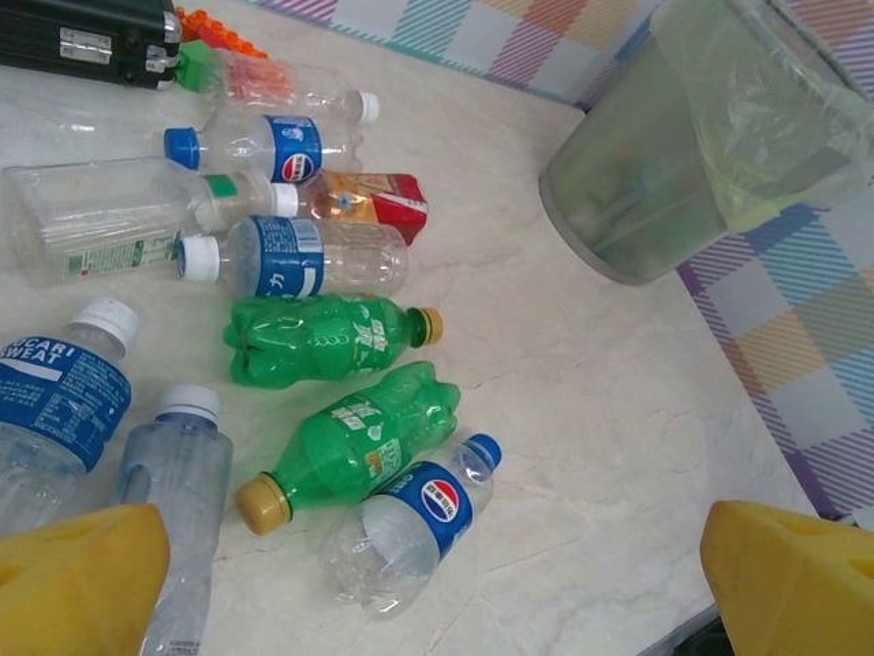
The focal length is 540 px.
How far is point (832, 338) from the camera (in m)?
0.70
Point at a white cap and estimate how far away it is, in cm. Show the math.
Pixel: (189, 399)
Opposite edges: (162, 398), (219, 406)
Size in the image = √((219 - 162)² + (406 - 398)²) = 58 px
Physical size ≈ 3.0 cm
Distance = focal length · physical size / size in the image = 540 · 3.0 / 58 = 27.9 cm
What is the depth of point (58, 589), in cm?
6.7
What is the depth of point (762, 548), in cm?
7.8
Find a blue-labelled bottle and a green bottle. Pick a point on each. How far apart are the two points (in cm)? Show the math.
Blue-labelled bottle: at (283, 149), depth ≈ 42.1 cm
Green bottle: at (353, 444), depth ≈ 31.3 cm
Difference across the image ≈ 22.1 cm
Depth difference = 42.1 - 31.3 = 10.8 cm
Total distance = √(difference across the image² + depth difference²) = √(22.1² + 10.8²) = 24.6 cm
